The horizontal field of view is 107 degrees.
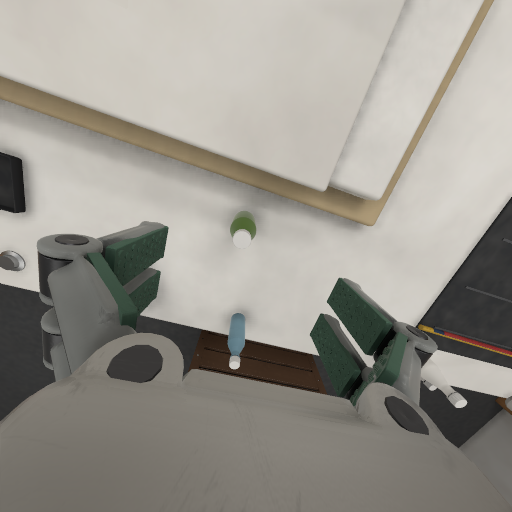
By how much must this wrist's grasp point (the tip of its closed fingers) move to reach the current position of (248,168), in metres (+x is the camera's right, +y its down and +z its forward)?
(-0.010, -0.203, 0.266)

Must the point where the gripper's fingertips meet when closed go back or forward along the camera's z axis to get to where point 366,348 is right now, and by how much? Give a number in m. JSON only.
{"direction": "back", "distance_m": 0.036}

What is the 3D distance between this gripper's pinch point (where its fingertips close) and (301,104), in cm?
32.8

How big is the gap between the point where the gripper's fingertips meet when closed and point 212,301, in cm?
44.9

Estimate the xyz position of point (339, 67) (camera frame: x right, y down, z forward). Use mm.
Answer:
(128, -290, 290)

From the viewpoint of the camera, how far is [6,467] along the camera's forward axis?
0.019 metres

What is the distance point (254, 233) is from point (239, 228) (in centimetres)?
4.0

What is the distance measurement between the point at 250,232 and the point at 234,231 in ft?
0.095

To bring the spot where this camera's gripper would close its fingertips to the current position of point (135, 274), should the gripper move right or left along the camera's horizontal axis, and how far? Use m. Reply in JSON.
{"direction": "left", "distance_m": 0.050}

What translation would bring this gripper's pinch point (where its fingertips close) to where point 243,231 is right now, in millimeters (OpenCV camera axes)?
(-14, -59, 169)

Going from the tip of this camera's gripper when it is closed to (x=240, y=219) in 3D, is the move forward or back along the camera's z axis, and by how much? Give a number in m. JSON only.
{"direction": "forward", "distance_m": 0.226}

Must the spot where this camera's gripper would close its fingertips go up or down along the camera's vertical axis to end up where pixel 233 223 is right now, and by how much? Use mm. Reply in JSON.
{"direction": "up", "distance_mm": 82}

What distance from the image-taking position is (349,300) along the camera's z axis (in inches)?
4.39

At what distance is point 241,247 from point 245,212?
0.489 feet

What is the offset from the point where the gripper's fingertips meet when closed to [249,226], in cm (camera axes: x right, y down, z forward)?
(-0.6, -7.4, 21.5)

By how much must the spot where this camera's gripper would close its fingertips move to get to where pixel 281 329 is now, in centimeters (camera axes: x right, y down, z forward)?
(8.5, 20.9, 46.2)

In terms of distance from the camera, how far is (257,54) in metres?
0.281

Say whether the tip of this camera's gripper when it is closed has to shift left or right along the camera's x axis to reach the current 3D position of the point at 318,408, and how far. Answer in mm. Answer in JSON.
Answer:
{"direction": "right", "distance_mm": 19}

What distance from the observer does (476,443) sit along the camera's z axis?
7.061 ft

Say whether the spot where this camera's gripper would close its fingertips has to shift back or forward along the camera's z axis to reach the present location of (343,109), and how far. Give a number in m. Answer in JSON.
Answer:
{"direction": "forward", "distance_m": 0.182}
